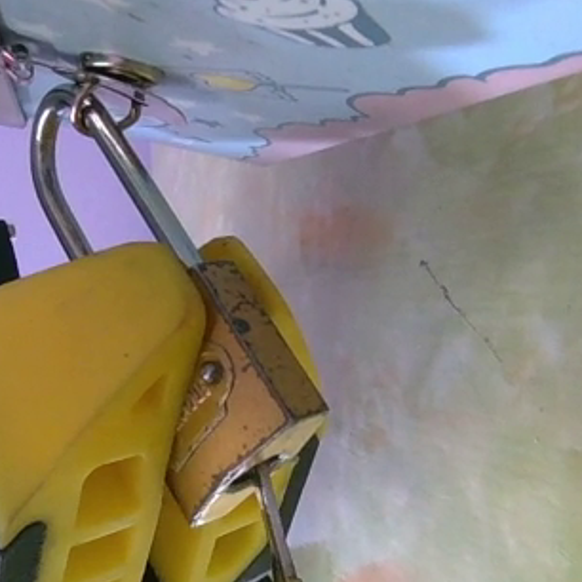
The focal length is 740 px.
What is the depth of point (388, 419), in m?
0.20
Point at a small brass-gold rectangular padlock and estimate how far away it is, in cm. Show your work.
Location: (255, 407)
Opposite edges: (191, 390), (327, 405)
Size in the image = √((327 - 191)² + (405 - 390)²) = 137 px
True size ≈ 1.8 cm
Depth = focal length · true size / size in the image = 740 · 1.8 / 137 = 9.7 cm
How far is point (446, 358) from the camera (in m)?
0.16
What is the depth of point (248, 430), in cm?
9.4
